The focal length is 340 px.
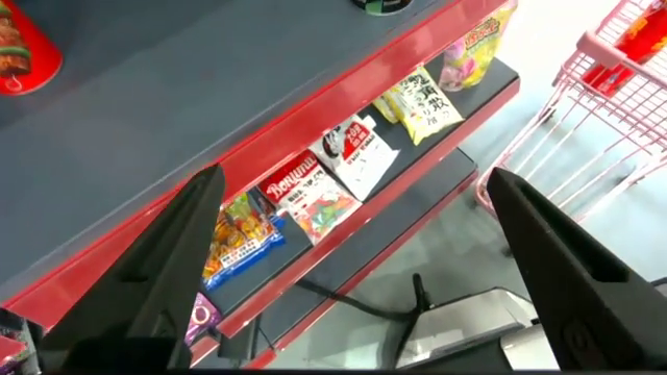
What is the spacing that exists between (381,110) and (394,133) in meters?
0.06

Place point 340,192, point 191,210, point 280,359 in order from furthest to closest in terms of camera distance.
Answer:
point 280,359 > point 340,192 > point 191,210

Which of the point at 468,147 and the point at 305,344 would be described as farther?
the point at 468,147

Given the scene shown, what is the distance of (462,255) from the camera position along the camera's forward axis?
3.817 ft

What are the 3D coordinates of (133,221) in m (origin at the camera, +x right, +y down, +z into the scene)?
(-0.153, 0.021, 0.259)

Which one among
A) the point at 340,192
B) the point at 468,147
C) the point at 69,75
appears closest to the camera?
the point at 69,75

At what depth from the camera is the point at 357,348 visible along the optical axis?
1.04m

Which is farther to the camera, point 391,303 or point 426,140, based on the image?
point 391,303

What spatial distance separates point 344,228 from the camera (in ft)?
2.27

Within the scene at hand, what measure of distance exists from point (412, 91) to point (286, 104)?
54.9 centimetres

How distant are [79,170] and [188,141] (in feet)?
0.30

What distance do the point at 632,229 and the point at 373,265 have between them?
93.8 centimetres

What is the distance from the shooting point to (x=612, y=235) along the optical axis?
1192 millimetres

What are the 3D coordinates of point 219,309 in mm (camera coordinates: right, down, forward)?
(-210, 212, 621)

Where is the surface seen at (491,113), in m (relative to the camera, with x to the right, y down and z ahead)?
(0.372, -0.192, 0.810)

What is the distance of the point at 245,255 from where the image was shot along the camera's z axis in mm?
630

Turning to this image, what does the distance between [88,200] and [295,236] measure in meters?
0.42

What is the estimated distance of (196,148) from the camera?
0.28m

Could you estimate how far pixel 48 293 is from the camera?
0.25 metres

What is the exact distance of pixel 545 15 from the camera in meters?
1.54

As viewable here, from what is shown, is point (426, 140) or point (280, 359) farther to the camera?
point (280, 359)

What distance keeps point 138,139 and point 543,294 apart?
30.4cm

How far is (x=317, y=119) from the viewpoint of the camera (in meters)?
0.31
